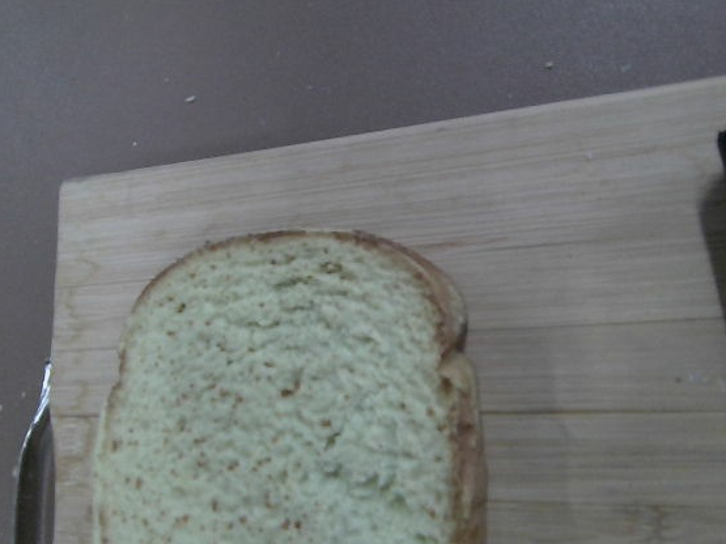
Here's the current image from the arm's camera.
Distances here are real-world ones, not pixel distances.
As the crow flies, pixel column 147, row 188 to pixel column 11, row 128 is 9.5 centimeters.
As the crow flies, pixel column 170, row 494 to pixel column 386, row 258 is 9.1 centimeters.
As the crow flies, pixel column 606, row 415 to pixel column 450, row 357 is 4.5 centimeters.
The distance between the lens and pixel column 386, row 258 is 16.4 centimeters.
